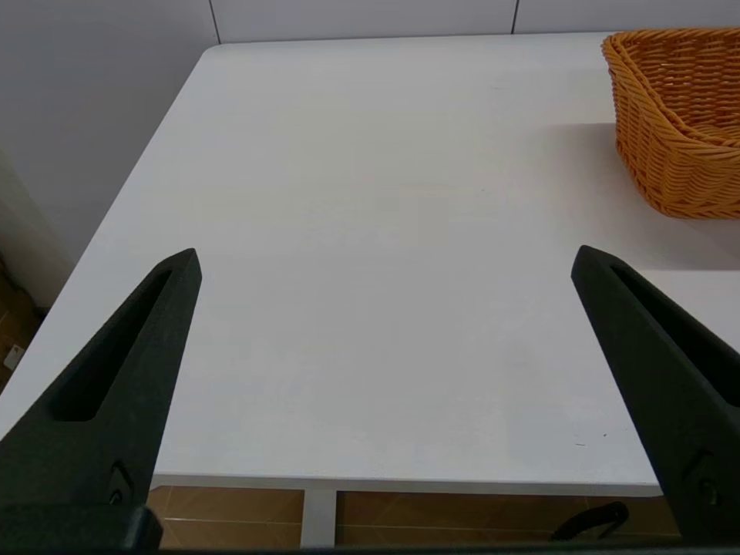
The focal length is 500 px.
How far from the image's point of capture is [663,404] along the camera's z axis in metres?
0.088

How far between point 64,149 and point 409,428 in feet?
2.526

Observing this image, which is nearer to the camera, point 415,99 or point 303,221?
point 303,221

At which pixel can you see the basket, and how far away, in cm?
(720, 177), 35.5 cm

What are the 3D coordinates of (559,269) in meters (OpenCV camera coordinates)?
(0.140, -0.006, 0.372)

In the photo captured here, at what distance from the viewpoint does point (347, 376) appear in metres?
0.310

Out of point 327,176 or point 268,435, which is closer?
point 268,435

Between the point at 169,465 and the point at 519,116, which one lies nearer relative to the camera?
the point at 169,465

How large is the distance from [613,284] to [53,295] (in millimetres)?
1290

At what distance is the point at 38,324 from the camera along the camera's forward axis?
3.861 feet

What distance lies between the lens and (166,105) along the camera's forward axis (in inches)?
28.45

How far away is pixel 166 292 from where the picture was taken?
0.321 feet

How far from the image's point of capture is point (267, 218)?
41.3 cm

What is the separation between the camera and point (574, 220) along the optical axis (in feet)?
1.339

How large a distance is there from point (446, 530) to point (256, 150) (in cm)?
69.4

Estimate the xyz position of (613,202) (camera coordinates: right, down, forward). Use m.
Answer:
(0.205, -0.063, 0.423)

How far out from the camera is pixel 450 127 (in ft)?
1.663
